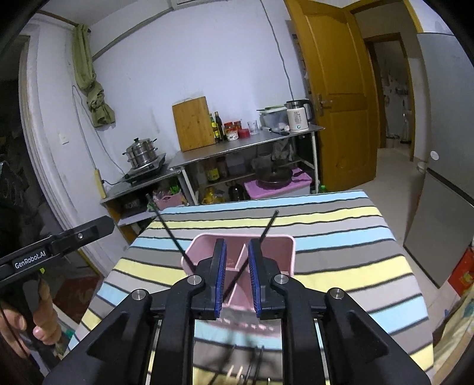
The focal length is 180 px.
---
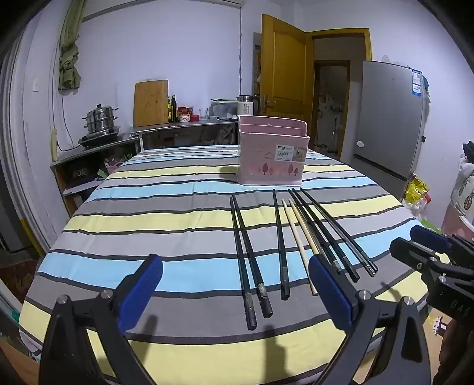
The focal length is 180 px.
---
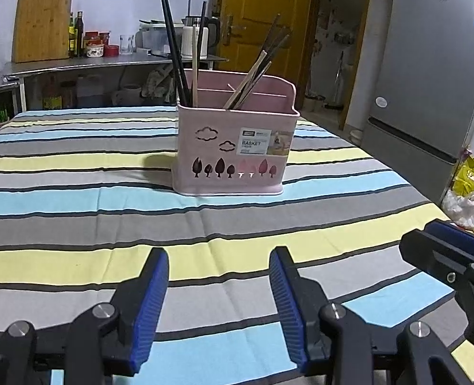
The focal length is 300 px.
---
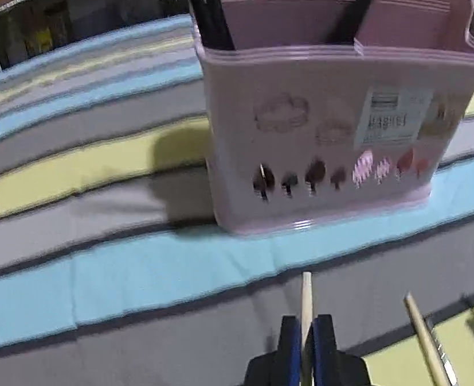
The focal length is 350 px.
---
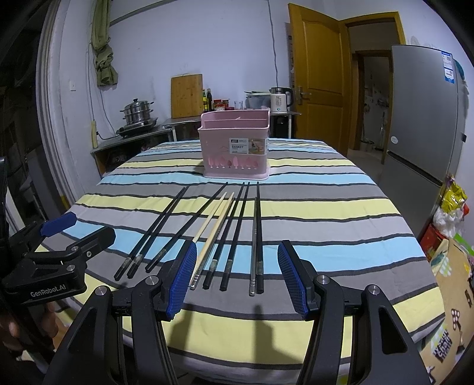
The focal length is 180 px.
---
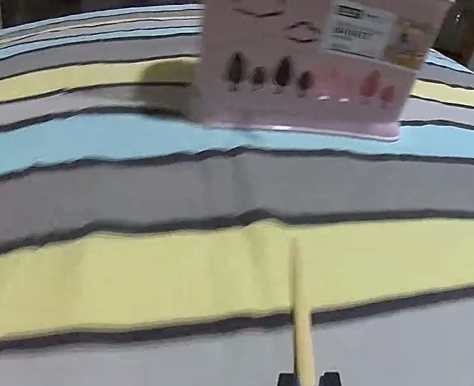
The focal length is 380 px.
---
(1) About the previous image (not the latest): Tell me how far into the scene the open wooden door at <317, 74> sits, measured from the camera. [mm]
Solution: 1359 millimeters.
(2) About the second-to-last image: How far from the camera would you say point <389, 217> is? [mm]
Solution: Its depth is about 229 millimeters.
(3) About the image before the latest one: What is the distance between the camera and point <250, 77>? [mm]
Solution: It's roughly 1574 millimeters from the lens.
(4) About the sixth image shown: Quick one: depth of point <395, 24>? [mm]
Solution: I'd say 196 millimeters.
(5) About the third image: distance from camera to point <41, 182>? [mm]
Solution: I'd estimate 318 millimeters.
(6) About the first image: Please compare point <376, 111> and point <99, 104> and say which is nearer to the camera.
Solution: Pretty sure it's point <99, 104>.
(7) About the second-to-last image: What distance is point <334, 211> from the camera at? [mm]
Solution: Around 266 millimeters.
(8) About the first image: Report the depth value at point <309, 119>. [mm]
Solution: Looks like 1177 millimeters.
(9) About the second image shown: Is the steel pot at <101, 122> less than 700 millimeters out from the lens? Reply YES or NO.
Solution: NO
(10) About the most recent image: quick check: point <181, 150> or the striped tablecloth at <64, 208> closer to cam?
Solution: The striped tablecloth at <64, 208>, I think.
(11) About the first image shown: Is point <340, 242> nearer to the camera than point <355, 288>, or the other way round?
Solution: Closer: point <355, 288>
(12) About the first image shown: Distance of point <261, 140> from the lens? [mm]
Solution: I'd estimate 1230 millimeters.
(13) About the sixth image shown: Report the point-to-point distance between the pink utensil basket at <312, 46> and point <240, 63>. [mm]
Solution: They're about 41 millimeters apart.
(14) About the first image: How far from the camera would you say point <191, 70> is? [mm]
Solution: Depth: 1271 millimeters.
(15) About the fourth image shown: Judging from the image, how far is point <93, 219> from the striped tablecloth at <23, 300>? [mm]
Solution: approx 69 millimeters
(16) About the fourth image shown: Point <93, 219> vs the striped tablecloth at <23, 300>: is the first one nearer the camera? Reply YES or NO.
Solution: NO
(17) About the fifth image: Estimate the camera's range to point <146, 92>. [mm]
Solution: 1411 millimeters or so.
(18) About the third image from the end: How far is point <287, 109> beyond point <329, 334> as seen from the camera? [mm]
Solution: Approximately 49 millimeters.
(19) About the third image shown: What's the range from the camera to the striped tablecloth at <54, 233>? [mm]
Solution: Close to 256 millimeters.
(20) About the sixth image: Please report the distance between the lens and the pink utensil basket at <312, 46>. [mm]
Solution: Depth: 209 millimeters.
